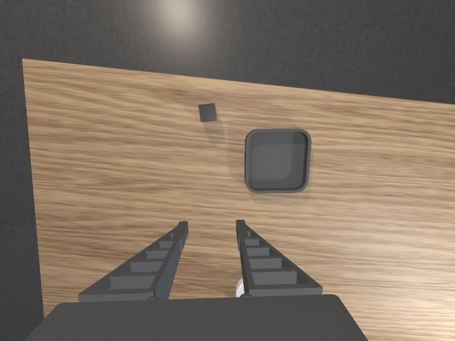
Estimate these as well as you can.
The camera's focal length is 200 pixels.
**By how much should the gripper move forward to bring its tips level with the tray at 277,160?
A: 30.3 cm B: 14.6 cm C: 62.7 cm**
A: 30.3 cm

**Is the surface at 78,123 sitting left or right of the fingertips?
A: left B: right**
A: left

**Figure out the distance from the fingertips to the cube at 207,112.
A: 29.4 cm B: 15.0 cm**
A: 29.4 cm

